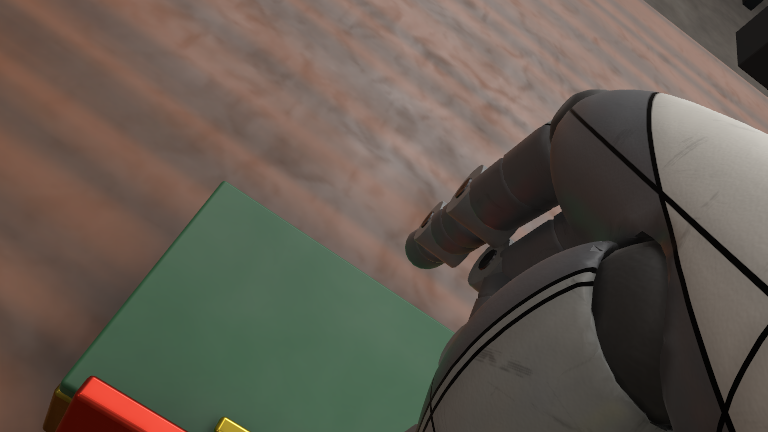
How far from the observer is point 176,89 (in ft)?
1.373

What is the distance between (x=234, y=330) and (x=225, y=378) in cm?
2.2

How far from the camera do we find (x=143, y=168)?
377mm

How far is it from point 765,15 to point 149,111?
3.535 ft

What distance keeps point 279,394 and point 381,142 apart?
0.806 feet

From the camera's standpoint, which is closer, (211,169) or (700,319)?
(700,319)

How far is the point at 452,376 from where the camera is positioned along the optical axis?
0.318 feet

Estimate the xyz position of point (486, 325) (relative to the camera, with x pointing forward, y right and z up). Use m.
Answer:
(0.094, 0.015, -0.016)

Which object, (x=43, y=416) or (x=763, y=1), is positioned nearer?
(x=43, y=416)

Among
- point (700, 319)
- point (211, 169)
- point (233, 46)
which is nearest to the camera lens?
point (700, 319)

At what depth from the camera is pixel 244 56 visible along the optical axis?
46.3 centimetres

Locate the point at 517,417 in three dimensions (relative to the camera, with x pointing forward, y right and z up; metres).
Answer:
(0.087, 0.018, -0.027)

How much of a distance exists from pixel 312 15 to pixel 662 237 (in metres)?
0.477

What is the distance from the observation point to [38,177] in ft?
1.129

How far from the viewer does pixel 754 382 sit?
0.062m

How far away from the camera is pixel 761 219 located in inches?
2.85

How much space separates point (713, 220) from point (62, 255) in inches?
12.64

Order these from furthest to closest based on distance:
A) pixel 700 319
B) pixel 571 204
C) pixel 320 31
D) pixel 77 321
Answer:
1. pixel 320 31
2. pixel 77 321
3. pixel 571 204
4. pixel 700 319

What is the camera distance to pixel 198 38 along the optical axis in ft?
1.480

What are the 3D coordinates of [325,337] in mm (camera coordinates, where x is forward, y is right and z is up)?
(303, -27, -56)

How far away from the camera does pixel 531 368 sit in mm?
86

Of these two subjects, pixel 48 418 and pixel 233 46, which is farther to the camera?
pixel 233 46

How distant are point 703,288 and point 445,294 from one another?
366 mm
